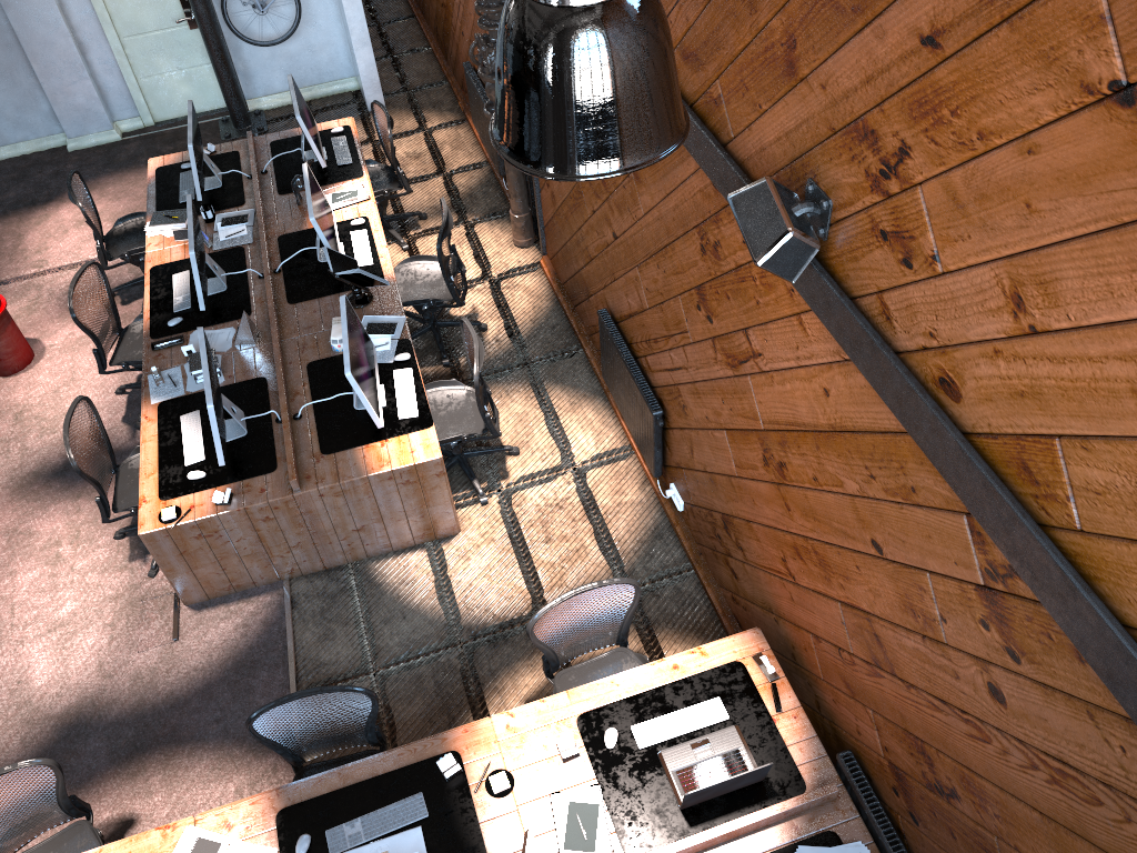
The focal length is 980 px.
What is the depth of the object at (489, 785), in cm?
437.4
